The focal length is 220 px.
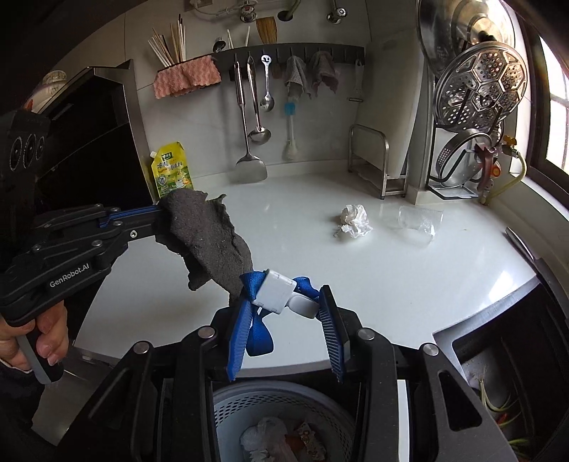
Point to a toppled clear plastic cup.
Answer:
[420, 222]

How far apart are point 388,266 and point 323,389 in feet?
0.728

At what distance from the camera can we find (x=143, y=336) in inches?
9.93

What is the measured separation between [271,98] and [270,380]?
0.617 m

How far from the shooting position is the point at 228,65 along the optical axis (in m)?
0.431

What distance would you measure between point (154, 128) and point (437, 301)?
84.9cm

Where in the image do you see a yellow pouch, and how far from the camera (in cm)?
(171, 171), 61.9 cm

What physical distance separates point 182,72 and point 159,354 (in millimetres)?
614

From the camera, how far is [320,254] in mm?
371

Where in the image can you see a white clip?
[276,295]

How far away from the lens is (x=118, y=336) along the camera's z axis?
246 mm

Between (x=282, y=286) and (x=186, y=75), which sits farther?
(x=186, y=75)

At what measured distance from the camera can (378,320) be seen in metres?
0.256

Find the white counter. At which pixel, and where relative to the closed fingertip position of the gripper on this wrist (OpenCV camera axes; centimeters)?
[391, 277], offset (16.5, 1.9, 18.3)

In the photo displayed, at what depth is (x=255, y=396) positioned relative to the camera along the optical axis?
0.908 feet

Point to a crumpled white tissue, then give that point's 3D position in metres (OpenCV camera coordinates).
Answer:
(352, 220), at (0.129, -0.041, 0.409)

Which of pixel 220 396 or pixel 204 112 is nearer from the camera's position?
pixel 220 396

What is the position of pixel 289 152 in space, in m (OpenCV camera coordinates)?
(0.011, -0.280, 0.642)

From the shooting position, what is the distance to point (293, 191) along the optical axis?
583 millimetres

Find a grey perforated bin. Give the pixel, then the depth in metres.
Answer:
(249,402), 0.287 metres

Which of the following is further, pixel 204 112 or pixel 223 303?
pixel 204 112

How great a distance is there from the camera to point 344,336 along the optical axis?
0.075 m

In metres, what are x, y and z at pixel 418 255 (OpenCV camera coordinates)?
(0.239, 0.024, 0.343)
